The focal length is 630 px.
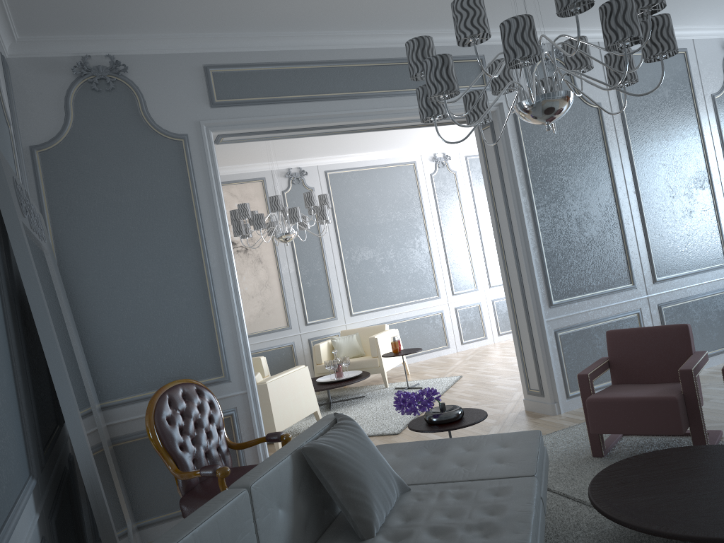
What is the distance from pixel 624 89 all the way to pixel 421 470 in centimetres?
180

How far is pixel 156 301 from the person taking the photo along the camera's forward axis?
3473 mm

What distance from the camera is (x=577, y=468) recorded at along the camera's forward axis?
326 cm

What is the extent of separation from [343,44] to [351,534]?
303cm

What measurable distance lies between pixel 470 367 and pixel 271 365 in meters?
2.30

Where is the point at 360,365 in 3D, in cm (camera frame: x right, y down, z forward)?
(-2, 112, 666)

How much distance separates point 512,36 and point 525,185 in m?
2.54

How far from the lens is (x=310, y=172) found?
7746mm

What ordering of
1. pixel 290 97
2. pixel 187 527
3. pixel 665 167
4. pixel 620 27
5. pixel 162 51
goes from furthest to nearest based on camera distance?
1. pixel 665 167
2. pixel 290 97
3. pixel 162 51
4. pixel 620 27
5. pixel 187 527

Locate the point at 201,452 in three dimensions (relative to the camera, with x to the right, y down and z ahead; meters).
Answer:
(-0.81, 0.97, 3.17)

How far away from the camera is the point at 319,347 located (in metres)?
6.88

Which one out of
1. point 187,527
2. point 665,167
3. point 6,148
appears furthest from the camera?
point 665,167

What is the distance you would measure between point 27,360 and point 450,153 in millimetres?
7036

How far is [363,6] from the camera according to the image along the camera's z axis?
366 centimetres

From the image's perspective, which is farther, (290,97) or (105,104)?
(290,97)

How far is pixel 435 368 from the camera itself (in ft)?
23.9

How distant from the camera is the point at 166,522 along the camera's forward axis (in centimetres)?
339

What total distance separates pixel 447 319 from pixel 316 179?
8.21ft

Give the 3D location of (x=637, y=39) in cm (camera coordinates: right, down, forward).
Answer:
(91, -73, 206)

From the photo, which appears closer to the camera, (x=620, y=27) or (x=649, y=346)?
(x=620, y=27)

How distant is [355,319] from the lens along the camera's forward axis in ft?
25.5

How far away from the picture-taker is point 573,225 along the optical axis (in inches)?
181

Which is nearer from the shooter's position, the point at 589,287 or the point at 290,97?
the point at 290,97
